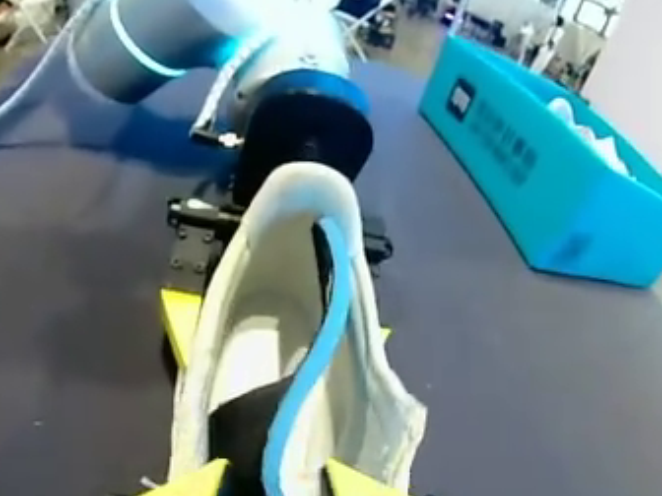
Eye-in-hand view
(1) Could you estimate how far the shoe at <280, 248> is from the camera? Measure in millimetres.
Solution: 186 millimetres
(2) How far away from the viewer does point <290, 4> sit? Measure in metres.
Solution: 0.328 metres
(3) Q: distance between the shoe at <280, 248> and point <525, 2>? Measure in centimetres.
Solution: 752.1 centimetres
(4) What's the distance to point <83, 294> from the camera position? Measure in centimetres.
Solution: 23.0 centimetres
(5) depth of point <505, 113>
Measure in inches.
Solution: 17.8 inches
